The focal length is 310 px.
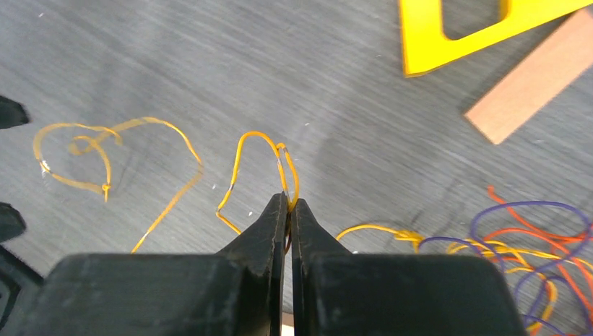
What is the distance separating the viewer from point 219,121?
0.230m

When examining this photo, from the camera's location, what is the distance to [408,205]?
20.6 cm

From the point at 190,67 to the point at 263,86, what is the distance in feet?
0.193

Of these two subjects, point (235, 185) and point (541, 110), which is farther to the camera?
point (235, 185)

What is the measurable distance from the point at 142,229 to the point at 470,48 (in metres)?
0.268

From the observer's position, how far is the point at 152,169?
24.9cm

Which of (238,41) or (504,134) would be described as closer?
(504,134)

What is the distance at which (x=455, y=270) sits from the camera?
0.110ft

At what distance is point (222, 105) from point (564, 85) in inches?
8.16

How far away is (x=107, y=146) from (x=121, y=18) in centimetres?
10.1

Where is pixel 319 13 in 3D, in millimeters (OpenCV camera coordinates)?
(15, -101, 203)

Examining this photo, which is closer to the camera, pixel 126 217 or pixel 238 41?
pixel 238 41

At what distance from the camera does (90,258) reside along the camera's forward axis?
3.4cm

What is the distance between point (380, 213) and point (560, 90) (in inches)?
4.75

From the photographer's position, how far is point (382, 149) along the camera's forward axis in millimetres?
205

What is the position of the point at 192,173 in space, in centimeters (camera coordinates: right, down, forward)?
(-8.0, 0.4, 24.1)

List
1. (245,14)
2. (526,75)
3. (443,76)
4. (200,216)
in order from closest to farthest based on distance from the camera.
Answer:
(526,75) → (443,76) → (245,14) → (200,216)

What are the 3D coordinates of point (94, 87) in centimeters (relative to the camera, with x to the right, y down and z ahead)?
(-16.4, -6.6, 25.2)

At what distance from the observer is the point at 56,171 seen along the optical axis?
273mm

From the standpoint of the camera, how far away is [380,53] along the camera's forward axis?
198 mm

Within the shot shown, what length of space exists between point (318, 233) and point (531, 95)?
0.154 meters

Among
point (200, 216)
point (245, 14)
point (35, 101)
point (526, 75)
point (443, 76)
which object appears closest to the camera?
point (526, 75)

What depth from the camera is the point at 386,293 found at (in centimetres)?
3.2
